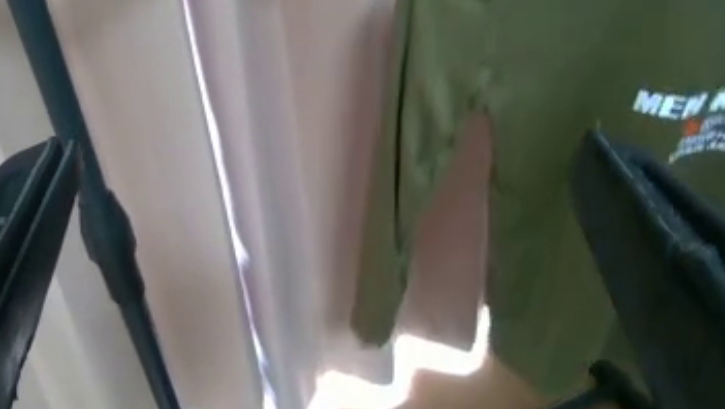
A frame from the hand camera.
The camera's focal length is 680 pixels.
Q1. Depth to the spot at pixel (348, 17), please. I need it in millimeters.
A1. 728 mm

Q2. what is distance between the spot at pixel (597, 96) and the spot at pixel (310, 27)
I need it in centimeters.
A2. 30.5 cm

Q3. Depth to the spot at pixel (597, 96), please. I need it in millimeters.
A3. 577 mm

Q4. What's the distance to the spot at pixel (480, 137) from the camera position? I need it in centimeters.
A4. 69.8 cm

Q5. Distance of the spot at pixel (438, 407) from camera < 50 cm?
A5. No

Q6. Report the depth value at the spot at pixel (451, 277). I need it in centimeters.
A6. 113.5 cm

